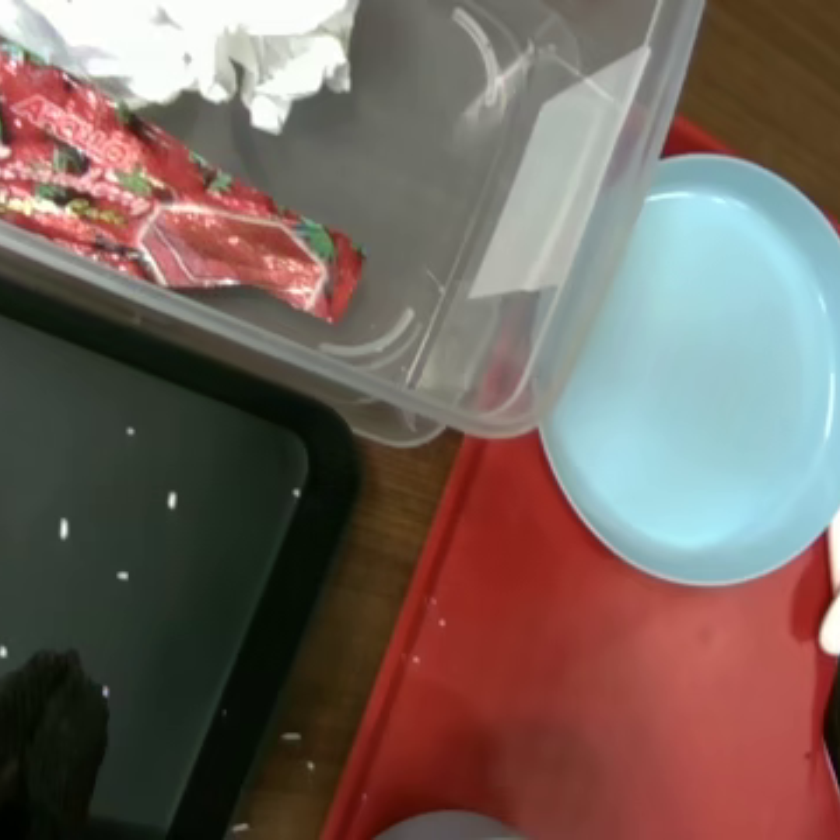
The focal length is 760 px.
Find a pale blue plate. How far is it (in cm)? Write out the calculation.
Location: (710, 423)
Edges: (648, 570), (808, 204)
Span in pixels = √((808 - 648)² + (570 - 204)²) = 399 px
True span ≈ 18.0 cm
Depth = focal length · true span / span in pixels = 760 · 18.0 / 399 = 34.3 cm
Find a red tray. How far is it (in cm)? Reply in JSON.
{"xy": [600, 696], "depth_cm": 32.7}
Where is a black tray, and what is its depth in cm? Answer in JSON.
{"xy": [57, 376], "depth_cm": 24.6}
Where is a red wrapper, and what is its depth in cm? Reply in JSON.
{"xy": [36, 152], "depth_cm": 23.4}
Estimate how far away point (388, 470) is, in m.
0.29
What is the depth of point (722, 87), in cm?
35.0
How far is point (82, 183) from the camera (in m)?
0.24
